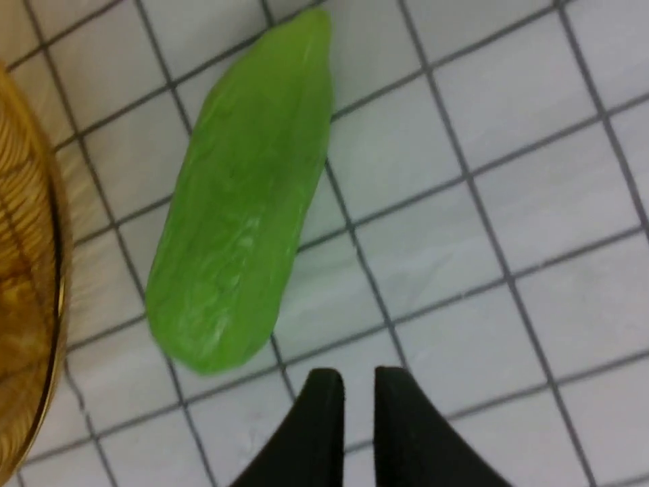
[request] Estimate the camera's range to point (426, 37). Round it.
[reply] 22 centimetres
[request] depth of point (618, 214)
Round it.
[reply] 21 centimetres
[request] Which of point (18, 414) or point (401, 220) is the shorter distance from the camera?
[reply] point (401, 220)
[request] Measure the straight-line distance from point (57, 328) to point (401, 220). Round it.
[reply] 14 centimetres
